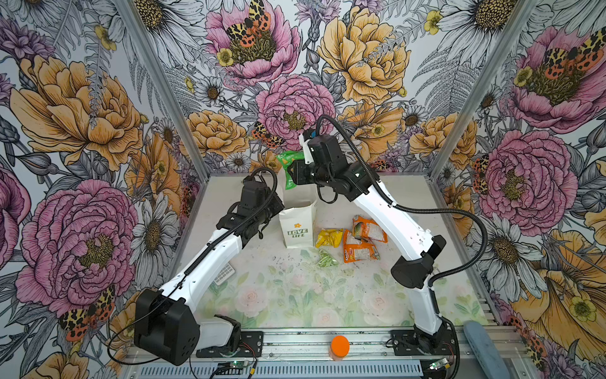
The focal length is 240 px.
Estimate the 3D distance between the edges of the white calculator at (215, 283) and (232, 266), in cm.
7.9
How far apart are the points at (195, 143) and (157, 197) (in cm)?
34.7
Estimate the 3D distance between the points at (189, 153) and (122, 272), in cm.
58.5
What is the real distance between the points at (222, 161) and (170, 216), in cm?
37.5
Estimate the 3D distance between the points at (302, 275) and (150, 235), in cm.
56.4
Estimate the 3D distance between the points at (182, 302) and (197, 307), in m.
0.049
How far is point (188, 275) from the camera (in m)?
0.453
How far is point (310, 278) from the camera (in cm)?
89.5
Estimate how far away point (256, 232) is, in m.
0.617
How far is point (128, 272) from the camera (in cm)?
75.1
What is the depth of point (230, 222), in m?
0.590
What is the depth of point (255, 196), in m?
0.609
